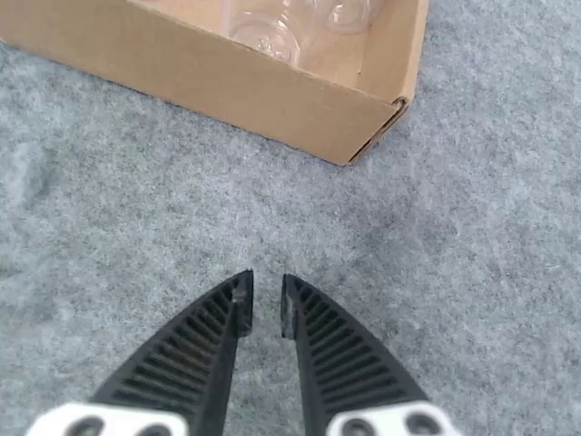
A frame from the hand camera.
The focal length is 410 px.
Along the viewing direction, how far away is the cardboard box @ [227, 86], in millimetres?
About 156 millimetres.
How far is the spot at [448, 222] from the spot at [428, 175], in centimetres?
About 2.5 centimetres.
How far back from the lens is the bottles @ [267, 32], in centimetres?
About 19.2 centimetres.
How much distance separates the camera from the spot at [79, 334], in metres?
About 0.145 metres.
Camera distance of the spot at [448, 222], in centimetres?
About 19.6 centimetres.
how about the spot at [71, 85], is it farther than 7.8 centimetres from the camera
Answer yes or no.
Yes.
